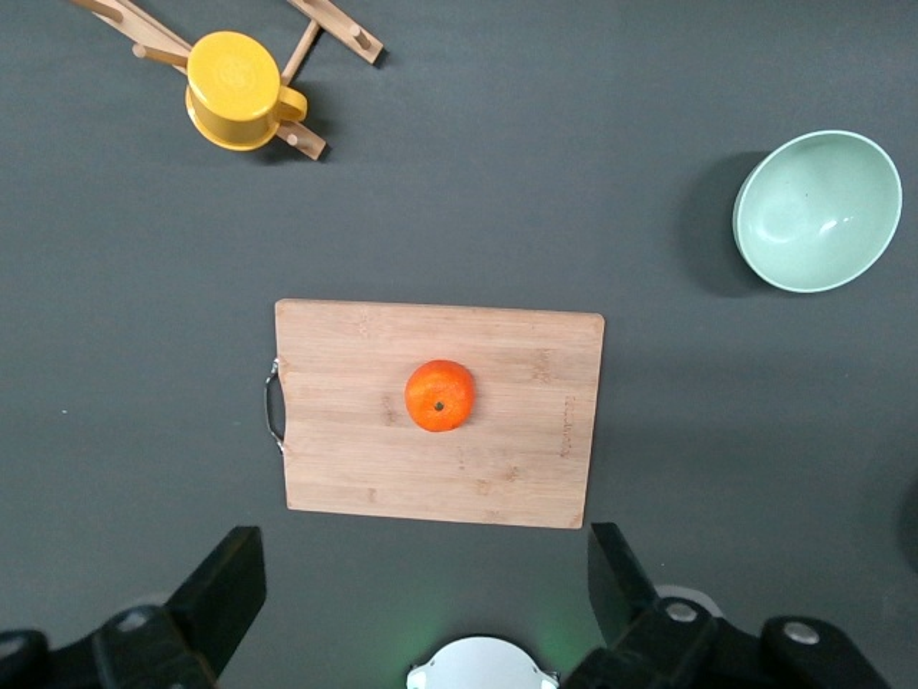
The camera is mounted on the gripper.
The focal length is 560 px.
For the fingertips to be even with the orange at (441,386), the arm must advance 357 millimeters.
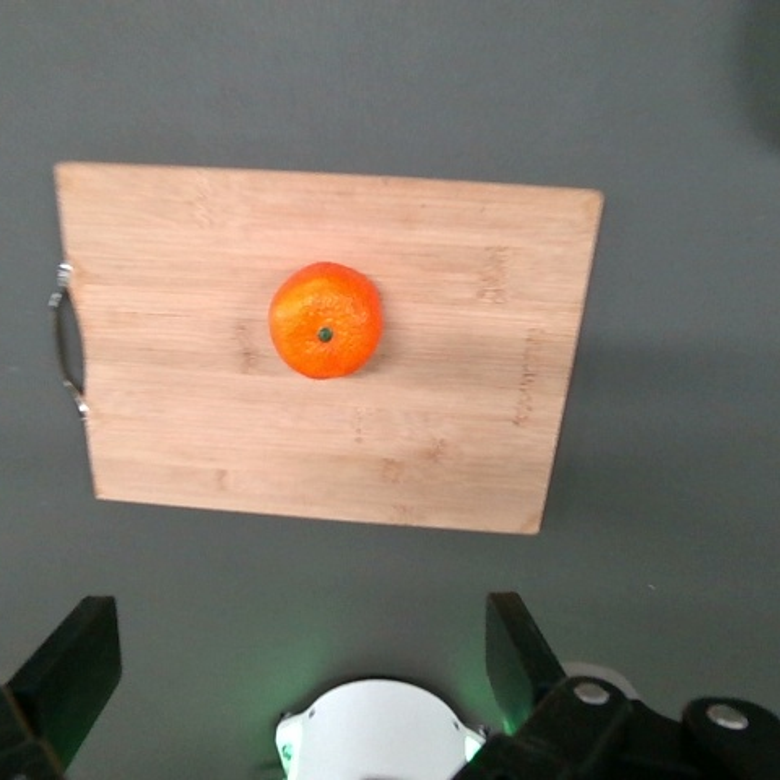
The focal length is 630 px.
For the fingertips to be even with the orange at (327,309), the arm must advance 198 millimeters.
